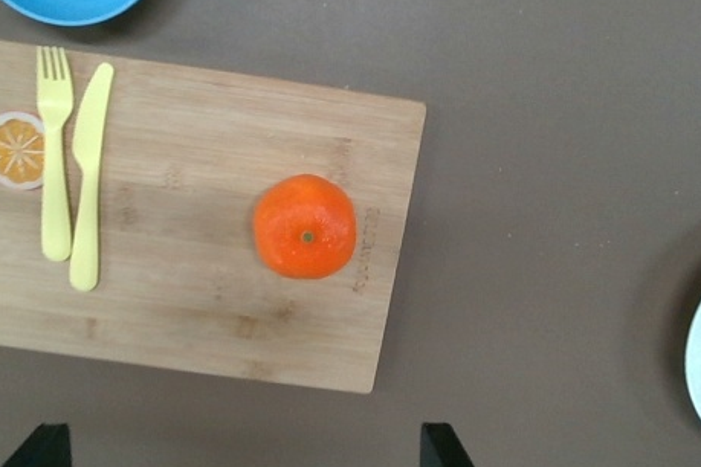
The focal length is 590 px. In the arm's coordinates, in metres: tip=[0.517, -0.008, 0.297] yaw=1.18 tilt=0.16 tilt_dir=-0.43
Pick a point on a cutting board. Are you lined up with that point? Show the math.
Cutting board: at (185, 298)
Spot straight below the gripper: (270, 217)
Offset right in the picture ≈ -0.071 m
Offset up in the picture ≈ -0.078 m
Picture right, in the arm's axes = (cos(yaw), sin(yaw)) = (cos(1.18), sin(1.18)) = (0.381, 0.925)
Picture up, in the arm's axes = (-sin(yaw), cos(yaw)) = (-0.925, 0.381)
Move = offset right * picture right + offset up * picture up = -0.071 * (0.381, 0.925) + (-0.078) * (-0.925, 0.381) = (0.045, -0.095) m
Goal = tip + move = (0.517, -0.008) + (0.045, -0.095) = (0.562, -0.103) m
Length of the move = sqrt(0.045^2 + (-0.095)^2) = 0.105 m
Lined up (within 0.02 m)? 0.105 >= 0.02, so no
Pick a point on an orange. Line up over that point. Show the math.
Orange: at (304, 225)
Spot straight below the gripper: (270, 217)
Offset right in the picture ≈ 0.022 m
Offset up in the picture ≈ -0.004 m
Picture right, in the arm's axes = (cos(yaw), sin(yaw)) = (cos(1.18), sin(1.18)) = (0.381, 0.925)
Picture up, in the arm's axes = (-sin(yaw), cos(yaw)) = (-0.925, 0.381)
Move = offset right * picture right + offset up * picture up = 0.022 * (0.381, 0.925) + (-0.004) * (-0.925, 0.381) = (0.012, 0.019) m
Goal = tip + move = (0.517, -0.008) + (0.012, 0.019) = (0.529, 0.011) m
Length of the move = sqrt(0.012^2 + 0.019^2) = 0.022 m
Lined up already (within 0.02 m)? 0.022 >= 0.02, so no
